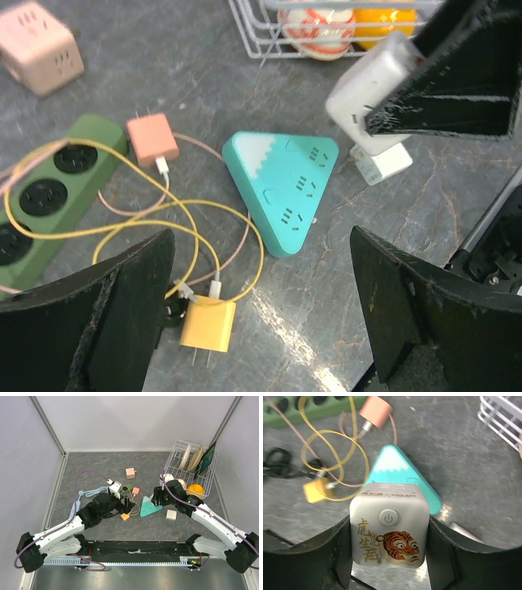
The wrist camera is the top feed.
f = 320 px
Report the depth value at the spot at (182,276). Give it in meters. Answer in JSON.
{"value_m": 0.31}

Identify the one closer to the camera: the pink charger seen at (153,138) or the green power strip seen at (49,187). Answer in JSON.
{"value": "green power strip"}

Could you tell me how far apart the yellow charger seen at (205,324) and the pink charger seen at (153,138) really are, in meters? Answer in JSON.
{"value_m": 0.19}

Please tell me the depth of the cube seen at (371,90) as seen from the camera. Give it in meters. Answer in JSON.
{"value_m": 0.21}

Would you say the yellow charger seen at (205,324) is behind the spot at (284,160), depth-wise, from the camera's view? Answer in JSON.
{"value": false}

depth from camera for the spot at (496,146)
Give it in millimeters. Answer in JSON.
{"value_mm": 506}

